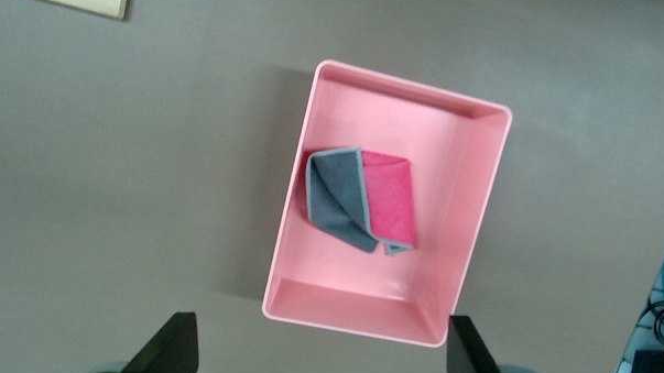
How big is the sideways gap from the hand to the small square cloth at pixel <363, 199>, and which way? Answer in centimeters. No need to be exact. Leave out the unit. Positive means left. -3
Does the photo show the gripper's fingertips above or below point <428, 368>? above
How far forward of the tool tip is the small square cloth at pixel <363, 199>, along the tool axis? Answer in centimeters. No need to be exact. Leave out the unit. 42
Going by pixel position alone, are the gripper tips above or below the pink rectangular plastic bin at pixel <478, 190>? below
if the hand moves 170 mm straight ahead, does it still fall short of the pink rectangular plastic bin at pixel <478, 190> yep
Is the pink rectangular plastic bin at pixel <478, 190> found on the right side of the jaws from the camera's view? yep
